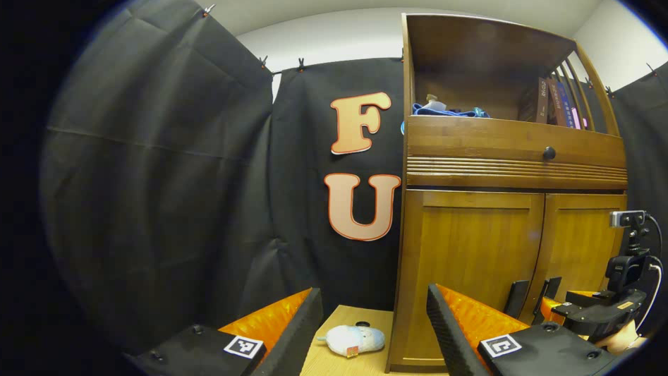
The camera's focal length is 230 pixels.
Which has the lower depth value, pixel (314, 247) or pixel (527, 194)? -> That's pixel (527, 194).
Does pixel (368, 140) fall at a range of less than 200 cm from the camera? -> yes
pixel (214, 276) vs pixel (336, 94), which is further away -> Pixel (336, 94), it's more distant.
What's the camera's distance to pixel (374, 187), in cm? -> I'd say 91.0 cm.
From where this photo was taken, how far away is pixel (247, 332), in cm? -> Somewhere near 8.3 cm.
What's the distance between pixel (314, 247) and pixel (214, 276), in cm? -> Looks like 49.5 cm.
